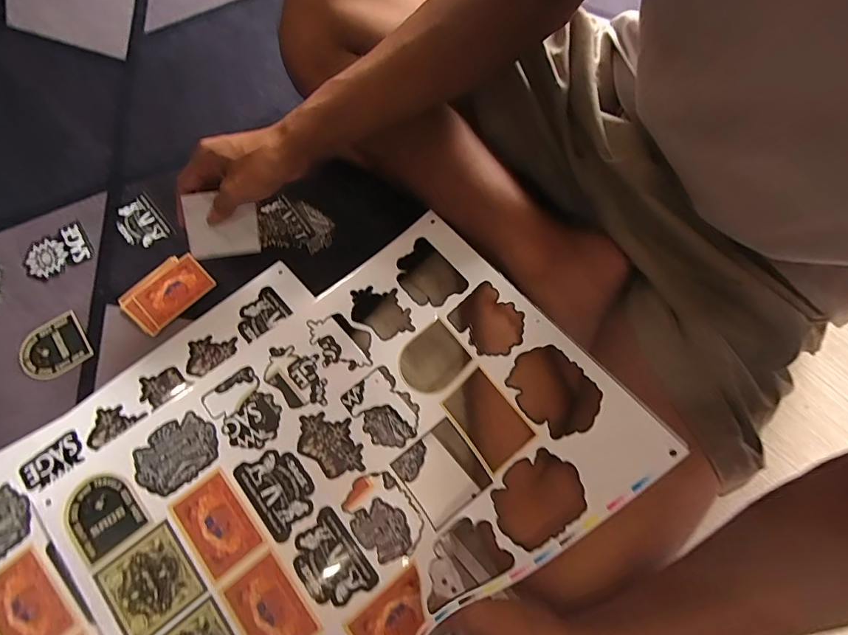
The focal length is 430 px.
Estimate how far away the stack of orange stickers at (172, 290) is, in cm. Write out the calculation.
Edge pixels: (131, 322), (200, 264)
Real size ≈ 10.4 cm
Size in pixels = √((200 - 131)² + (322 - 264)²) = 90 px
Depth = focal length × real size / size in pixels = 430 × 10.4 / 90 = 49.7 cm
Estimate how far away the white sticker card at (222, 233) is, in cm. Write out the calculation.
Edge pixels: (185, 228), (258, 218)
Real size ≈ 7.7 cm
Size in pixels = √((258 - 185)² + (228 - 218)²) = 74 px
Depth = focal length × real size / size in pixels = 430 × 7.7 / 74 = 44.7 cm
